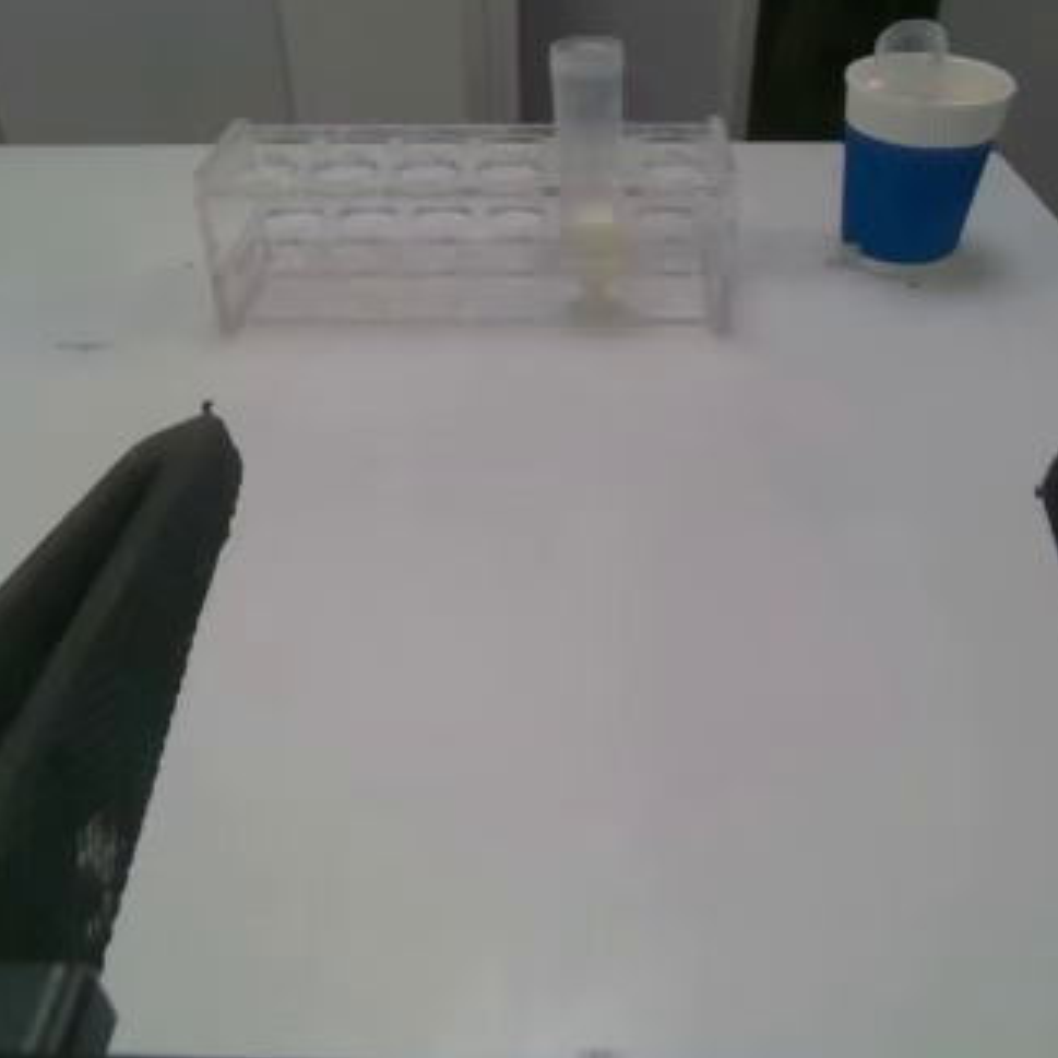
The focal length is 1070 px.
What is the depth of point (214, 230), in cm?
47.6
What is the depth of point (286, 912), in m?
0.271
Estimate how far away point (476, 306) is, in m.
0.501
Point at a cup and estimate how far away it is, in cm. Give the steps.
Location: (928, 99)
Edge pixels: (847, 124), (979, 173)
Size in the image = sqrt((979 - 847)**2 + (173 - 124)**2) = 141 px
Real size ~ 6.6 cm
Distance from the camera = focal length * real size / size in the image = 1070 * 6.6 / 141 = 50.1 cm
